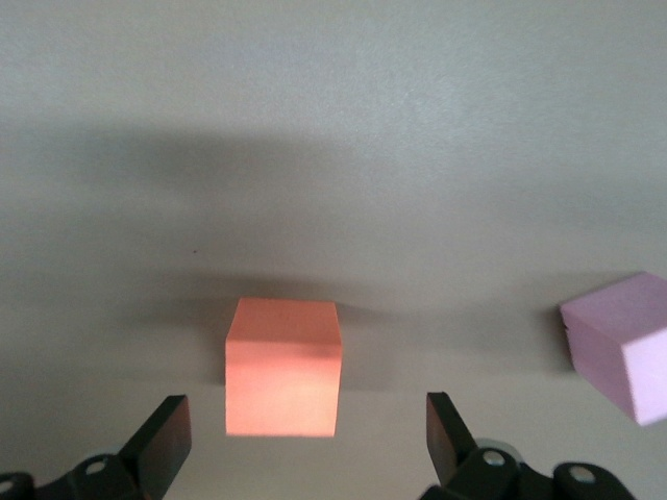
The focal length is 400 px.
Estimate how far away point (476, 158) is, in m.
0.246
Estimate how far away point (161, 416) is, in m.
0.130
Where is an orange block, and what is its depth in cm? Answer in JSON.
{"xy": [283, 356], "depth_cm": 21.4}
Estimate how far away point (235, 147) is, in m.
0.235
